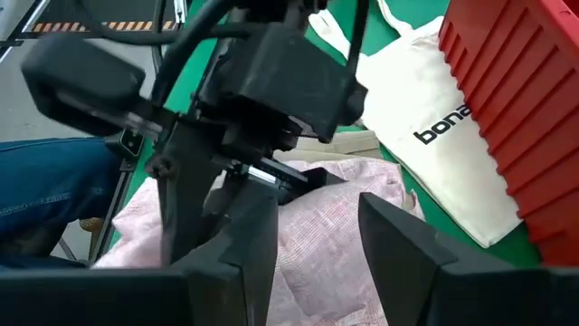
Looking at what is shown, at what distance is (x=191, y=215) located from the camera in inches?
6.46

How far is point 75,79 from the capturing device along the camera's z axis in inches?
5.09

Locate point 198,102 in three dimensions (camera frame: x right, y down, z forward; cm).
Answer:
(-4.7, -3.3, 15.8)

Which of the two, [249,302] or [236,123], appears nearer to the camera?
[249,302]

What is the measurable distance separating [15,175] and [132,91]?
0.66 meters

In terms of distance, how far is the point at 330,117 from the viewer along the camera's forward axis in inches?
5.59

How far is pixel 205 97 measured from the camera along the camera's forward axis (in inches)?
6.05

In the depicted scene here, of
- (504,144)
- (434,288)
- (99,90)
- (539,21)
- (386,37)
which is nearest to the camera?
(434,288)

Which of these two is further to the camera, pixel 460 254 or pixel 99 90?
pixel 99 90

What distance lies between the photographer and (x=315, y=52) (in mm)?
138

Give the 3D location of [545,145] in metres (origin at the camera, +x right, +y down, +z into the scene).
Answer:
(0.288, -0.020, 0.322)

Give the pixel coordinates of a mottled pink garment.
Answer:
(335, 226)

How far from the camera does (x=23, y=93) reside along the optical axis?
173.4cm

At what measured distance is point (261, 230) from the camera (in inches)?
2.98

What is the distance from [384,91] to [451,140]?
0.13 meters

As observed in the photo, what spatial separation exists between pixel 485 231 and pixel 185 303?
1.448 ft

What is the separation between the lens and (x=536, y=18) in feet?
0.98

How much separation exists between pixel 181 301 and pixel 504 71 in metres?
0.46
